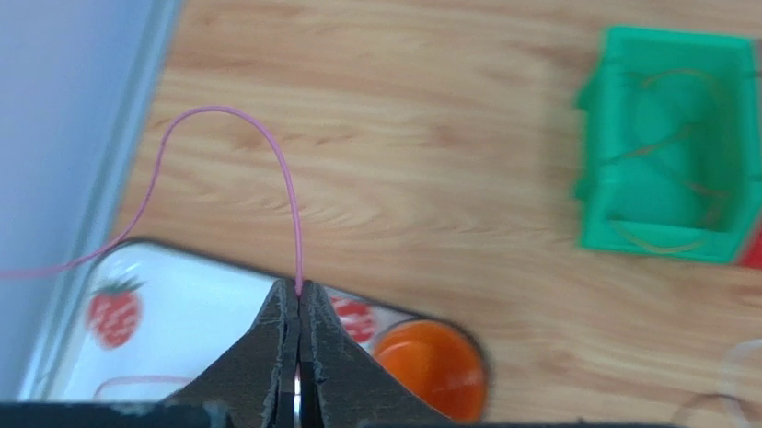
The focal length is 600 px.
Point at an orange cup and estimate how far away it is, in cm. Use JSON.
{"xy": [423, 351], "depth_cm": 47.6}
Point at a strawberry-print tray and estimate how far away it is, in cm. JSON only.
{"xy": [166, 309], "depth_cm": 52.9}
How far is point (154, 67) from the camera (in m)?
0.614
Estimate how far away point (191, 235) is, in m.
0.553
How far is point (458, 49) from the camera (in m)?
0.589
